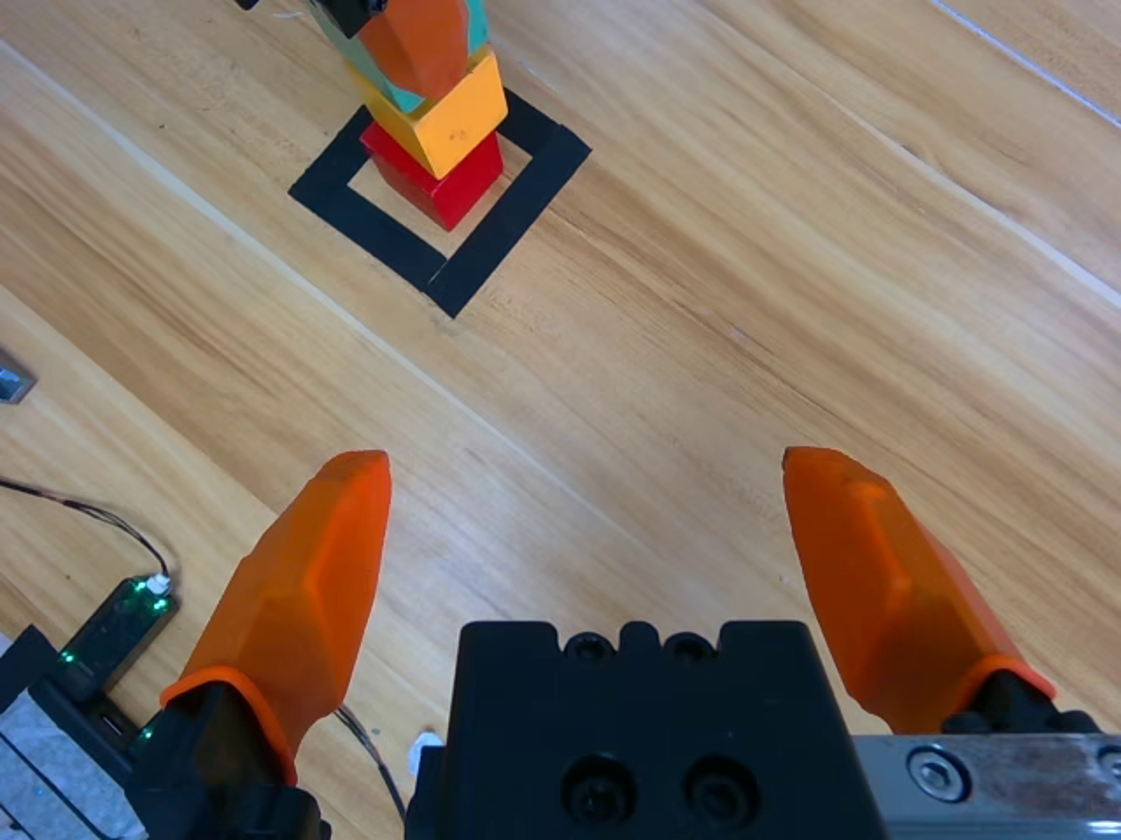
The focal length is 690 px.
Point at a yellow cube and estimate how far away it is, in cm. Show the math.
Pixel: (442, 132)
Edge pixels: (379, 122), (506, 106)
Size in the image = sqrt((506 - 379)^2 + (122 - 106)^2) = 128 px
Real size ≈ 4.9 cm
Distance from the camera = focal length * real size / size in the image = 690 * 4.9 / 128 = 26.4 cm
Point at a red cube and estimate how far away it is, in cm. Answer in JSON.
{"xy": [445, 200], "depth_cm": 29.4}
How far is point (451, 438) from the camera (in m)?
0.310
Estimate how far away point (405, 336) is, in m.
0.315
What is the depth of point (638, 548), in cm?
30.3
